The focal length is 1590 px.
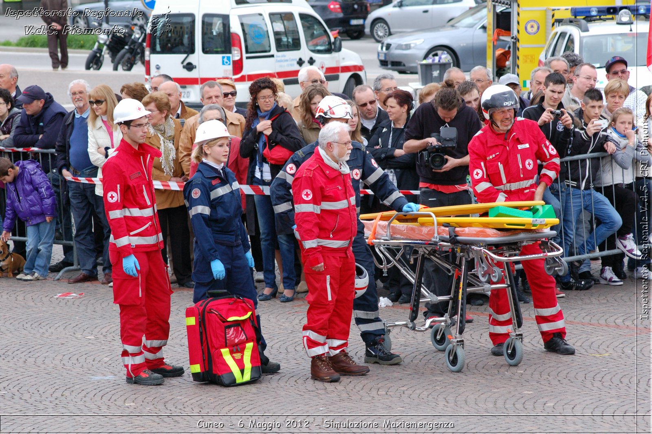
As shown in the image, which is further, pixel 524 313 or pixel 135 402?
pixel 524 313

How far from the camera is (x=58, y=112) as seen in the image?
19031mm

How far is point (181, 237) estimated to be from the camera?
1766cm

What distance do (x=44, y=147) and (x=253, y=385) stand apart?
7.90 metres

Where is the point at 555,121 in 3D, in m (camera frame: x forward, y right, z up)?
(16.08, 2.31, 0.96)

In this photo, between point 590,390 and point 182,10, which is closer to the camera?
point 590,390

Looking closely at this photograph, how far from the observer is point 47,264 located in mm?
18594

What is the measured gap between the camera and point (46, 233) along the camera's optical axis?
1836 cm

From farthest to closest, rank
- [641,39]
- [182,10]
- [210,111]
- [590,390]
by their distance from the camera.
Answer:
[182,10] → [641,39] → [210,111] → [590,390]

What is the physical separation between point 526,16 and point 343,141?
19619 millimetres

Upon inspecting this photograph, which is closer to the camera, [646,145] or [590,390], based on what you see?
[590,390]

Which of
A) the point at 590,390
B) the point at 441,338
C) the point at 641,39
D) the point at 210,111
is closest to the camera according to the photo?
the point at 590,390

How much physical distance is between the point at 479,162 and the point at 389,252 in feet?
5.44

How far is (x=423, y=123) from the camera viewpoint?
50.2ft

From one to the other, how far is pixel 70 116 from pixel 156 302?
241 inches

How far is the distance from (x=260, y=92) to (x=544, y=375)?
551 cm

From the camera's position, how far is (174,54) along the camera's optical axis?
3167 cm

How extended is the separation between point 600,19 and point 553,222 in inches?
720

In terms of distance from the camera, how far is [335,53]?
35.5m

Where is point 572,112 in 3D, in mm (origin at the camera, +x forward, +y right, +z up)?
(17172, 2658, 1126)

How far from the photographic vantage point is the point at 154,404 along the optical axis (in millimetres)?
11031

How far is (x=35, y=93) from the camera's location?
61.1ft

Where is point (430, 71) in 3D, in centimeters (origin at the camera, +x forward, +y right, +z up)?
(3002, 198, 274)
